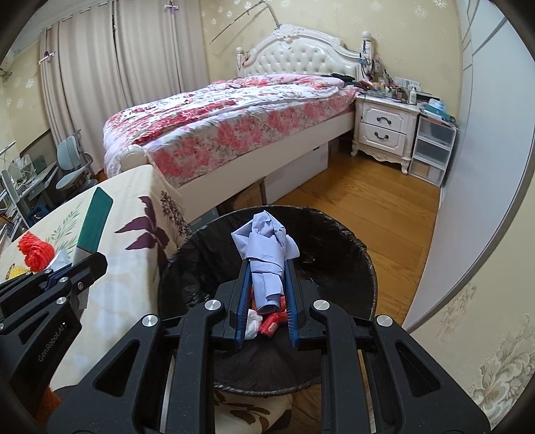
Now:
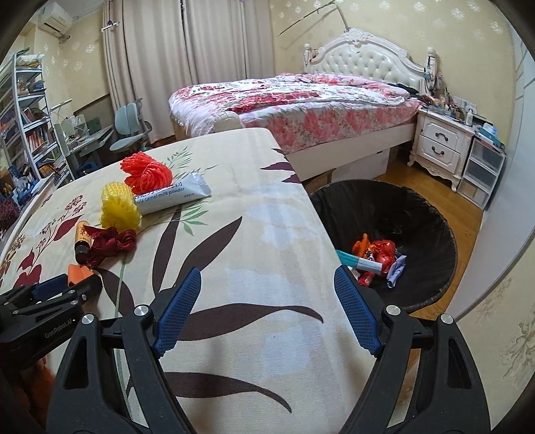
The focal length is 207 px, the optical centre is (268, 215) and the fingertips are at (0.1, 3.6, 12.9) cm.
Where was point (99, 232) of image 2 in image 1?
out of view
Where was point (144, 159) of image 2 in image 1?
[28, 241]
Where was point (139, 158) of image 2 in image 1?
[26, 241]
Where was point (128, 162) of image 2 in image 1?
[21, 244]
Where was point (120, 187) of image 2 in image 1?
[16, 271]
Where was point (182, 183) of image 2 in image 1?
[53, 264]
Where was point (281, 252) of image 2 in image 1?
[106, 342]
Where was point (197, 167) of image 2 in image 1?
[76, 234]
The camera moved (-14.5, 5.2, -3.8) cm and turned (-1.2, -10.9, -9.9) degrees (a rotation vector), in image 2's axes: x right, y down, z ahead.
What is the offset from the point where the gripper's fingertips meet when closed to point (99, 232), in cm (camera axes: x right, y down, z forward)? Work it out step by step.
Match in image 1: out of view, so can't triangulate
Depth ≈ 16.2 cm
Right of the camera ≈ -17.6 cm
Down from the camera ≈ 1.7 cm
Offset = (right, down, depth) − fingertips = (-17.6, 1.7, 16.2) − (0.1, 3.6, 12.9) = (-17.7, -1.9, 3.3) cm
Would the fingertips close on that exact spot? no
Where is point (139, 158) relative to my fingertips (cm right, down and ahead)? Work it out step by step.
Match in image 1: (26, 241)
Lens distortion: significant, but it mostly cancels in the depth
With the camera's turn undone = (26, 241) rotated by (1.2, 10.9, 9.9) degrees = (103, 201)
Disparity in y = 201 − 158 = 43 px
Pixels from centre = 201 − 215 = -14 px
Depth = (focal length × move down − pixels from centre × move ahead) / disparity = (207 × 5.2 − (-14) × (-3.8)) / 43 = (1076.4 − 53.2) / 43 = 1023.2 / 43 = 23.8 cm
Right of the camera ≈ -17.9 cm
Down from the camera ≈ -7.9 cm
Offset = (right, down, depth) − fingertips = (-17.9, -7.9, 23.8) − (0.1, 3.6, 12.9) = (-18.0, -11.5, 10.9) cm
Would the fingertips close on that exact spot? no
